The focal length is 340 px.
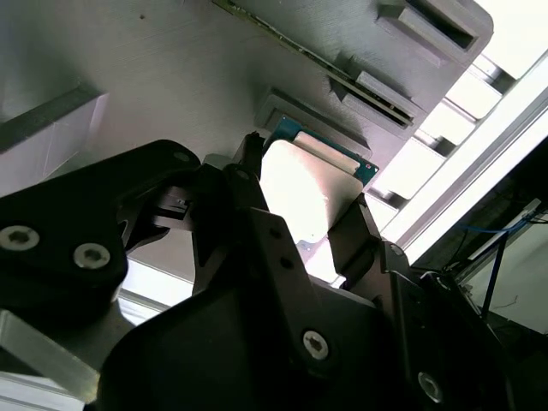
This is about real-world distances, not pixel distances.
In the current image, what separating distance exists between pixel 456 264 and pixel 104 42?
1276 mm

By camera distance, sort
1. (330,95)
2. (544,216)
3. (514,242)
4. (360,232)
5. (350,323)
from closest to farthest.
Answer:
(350,323) → (360,232) → (330,95) → (544,216) → (514,242)

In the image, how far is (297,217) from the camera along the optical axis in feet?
0.490

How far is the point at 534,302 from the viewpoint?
1.235 meters

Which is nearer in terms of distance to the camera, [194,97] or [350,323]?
[350,323]

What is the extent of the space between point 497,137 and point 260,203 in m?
0.149

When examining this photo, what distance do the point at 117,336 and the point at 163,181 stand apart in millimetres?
47

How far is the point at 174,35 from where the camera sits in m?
0.148

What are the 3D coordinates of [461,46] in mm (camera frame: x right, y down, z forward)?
(72, -60, 129)

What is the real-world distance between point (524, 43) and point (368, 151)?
8.5 centimetres

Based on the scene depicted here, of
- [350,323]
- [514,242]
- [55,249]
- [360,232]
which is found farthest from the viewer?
[514,242]

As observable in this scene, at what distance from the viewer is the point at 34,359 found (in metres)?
0.058

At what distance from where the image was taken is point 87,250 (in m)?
0.065

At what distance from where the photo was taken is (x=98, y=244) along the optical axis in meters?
0.067

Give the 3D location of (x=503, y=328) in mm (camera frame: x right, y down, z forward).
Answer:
(980, 529, 1423)

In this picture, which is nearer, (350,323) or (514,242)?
(350,323)

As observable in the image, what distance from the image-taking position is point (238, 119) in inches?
6.60

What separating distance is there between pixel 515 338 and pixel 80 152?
1.827 metres

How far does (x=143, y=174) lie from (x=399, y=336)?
0.253 ft

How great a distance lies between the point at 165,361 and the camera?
0.182ft

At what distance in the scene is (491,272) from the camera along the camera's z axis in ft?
3.713

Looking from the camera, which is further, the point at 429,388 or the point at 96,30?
the point at 96,30

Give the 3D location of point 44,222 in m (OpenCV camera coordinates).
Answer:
(-0.045, 0.004, 0.066)
